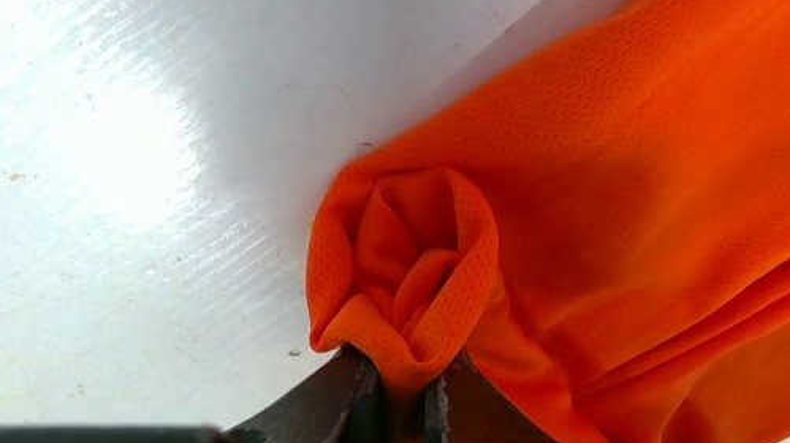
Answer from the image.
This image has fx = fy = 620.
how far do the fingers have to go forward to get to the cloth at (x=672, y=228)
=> Looks like 2.5 cm.
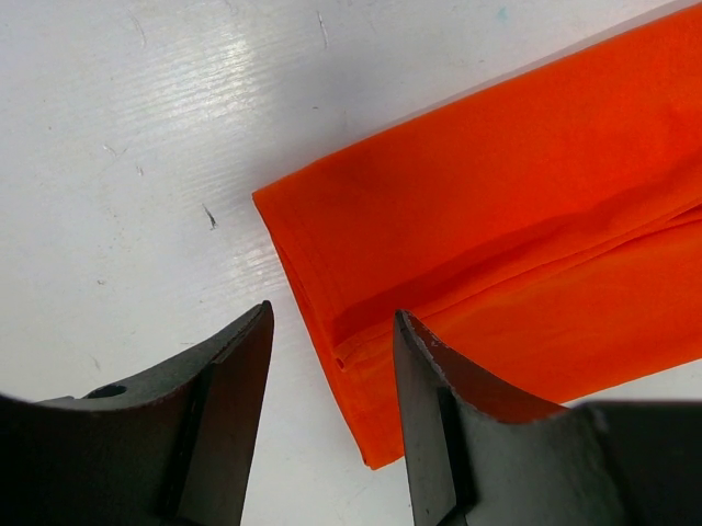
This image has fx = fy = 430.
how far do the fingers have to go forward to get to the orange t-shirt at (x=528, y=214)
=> Looks like 9.3 cm.
